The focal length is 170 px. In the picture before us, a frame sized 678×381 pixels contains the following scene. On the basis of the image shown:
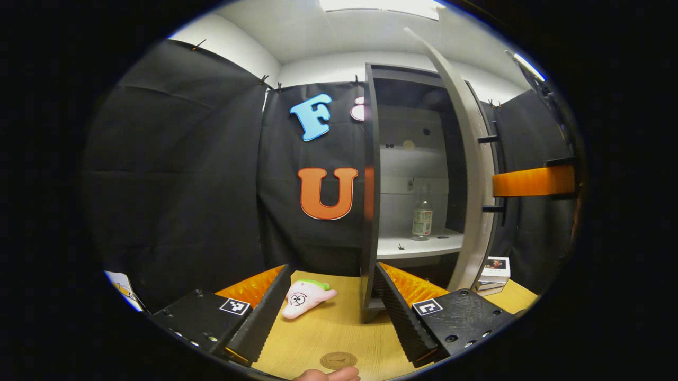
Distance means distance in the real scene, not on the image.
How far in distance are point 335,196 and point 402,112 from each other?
558 millimetres

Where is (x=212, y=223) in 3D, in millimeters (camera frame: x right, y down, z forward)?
(-563, 159, 604)

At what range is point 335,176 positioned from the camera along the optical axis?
849 millimetres

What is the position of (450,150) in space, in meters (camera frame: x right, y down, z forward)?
(0.469, -0.201, 0.569)

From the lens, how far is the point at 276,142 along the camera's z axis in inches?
35.76

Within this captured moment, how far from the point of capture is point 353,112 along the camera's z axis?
2.962 feet

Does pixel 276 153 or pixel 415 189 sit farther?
pixel 276 153

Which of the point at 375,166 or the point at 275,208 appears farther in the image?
the point at 275,208

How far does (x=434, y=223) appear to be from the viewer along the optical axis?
0.593 m

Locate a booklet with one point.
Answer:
(493,272)

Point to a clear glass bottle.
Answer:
[421, 217]

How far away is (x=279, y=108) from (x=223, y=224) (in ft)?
2.837

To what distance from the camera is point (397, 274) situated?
11.8 centimetres

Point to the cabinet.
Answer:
(371,186)

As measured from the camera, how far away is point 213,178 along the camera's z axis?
0.621m

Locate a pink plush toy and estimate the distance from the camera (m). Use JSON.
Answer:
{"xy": [305, 296], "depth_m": 0.466}

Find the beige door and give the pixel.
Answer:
[468, 158]

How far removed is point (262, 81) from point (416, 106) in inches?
38.20

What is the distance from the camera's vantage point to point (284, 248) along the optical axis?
0.878 m

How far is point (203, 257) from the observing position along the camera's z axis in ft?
1.733

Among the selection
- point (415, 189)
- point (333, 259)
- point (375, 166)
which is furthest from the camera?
point (333, 259)

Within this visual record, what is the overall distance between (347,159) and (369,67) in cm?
54.2

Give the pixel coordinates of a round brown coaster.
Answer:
(337, 361)
